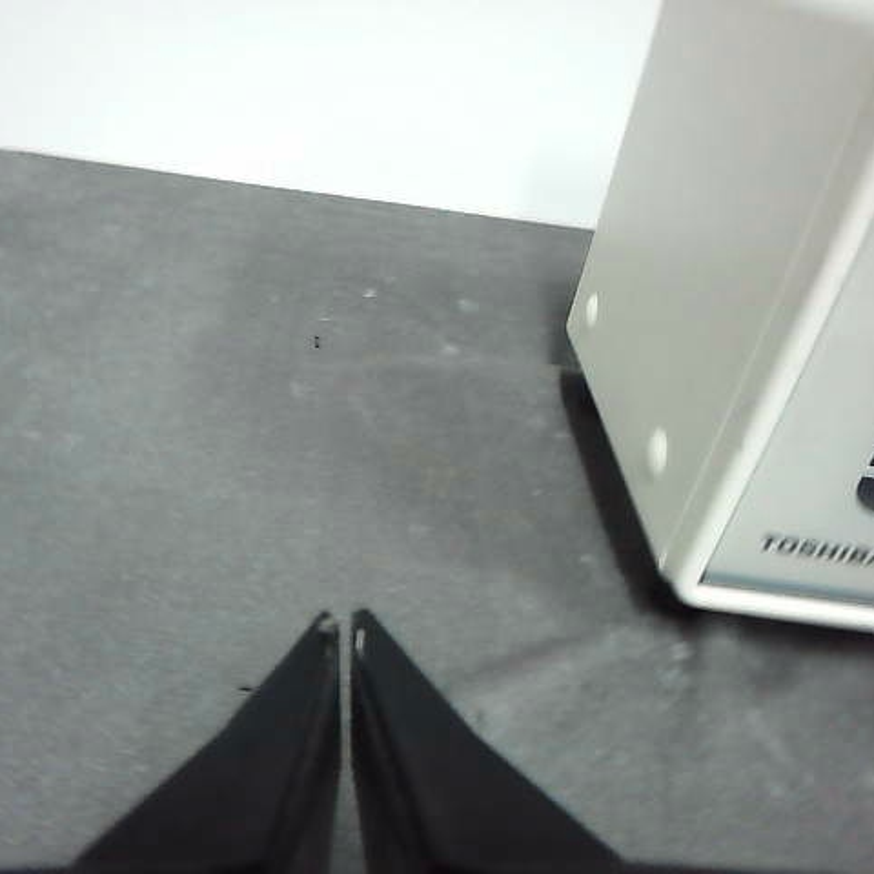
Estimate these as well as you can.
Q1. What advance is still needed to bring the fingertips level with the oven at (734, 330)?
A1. 14.6cm.

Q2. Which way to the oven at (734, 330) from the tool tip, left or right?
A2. Right.

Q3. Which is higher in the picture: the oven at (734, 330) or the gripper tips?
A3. The oven at (734, 330).

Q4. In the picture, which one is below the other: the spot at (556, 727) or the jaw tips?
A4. The spot at (556, 727).

